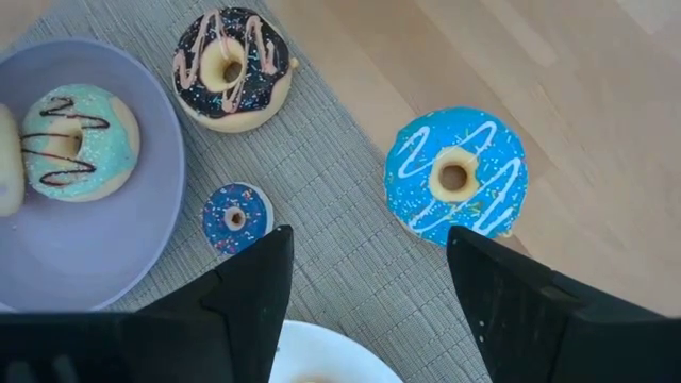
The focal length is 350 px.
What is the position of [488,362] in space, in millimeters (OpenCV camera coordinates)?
(36, 41, 82)

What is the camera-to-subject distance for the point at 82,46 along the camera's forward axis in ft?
0.817

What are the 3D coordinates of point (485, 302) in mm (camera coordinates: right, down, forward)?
(35, 27, 82)

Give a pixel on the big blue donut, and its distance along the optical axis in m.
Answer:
(455, 175), 0.210 m

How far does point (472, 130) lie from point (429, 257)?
8.5cm

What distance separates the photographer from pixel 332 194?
0.237 m

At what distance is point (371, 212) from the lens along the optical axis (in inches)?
9.14

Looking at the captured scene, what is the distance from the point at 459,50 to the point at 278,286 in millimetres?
211

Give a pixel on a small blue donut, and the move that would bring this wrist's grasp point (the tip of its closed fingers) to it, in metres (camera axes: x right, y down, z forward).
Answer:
[236, 217], offset (-0.081, -0.001, 0.125)

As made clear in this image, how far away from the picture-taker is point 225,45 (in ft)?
0.748

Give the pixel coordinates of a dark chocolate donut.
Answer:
(231, 69)

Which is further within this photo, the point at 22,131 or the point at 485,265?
the point at 22,131

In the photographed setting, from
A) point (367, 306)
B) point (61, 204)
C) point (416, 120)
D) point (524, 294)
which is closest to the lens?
point (524, 294)

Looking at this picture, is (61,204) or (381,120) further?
(61,204)

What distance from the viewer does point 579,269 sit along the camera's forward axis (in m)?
0.212

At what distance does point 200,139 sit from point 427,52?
174 millimetres

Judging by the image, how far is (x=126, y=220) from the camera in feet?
0.828

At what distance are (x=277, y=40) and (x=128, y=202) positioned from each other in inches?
6.32

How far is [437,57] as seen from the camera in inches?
9.22

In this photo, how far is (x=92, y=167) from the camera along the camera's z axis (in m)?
0.228
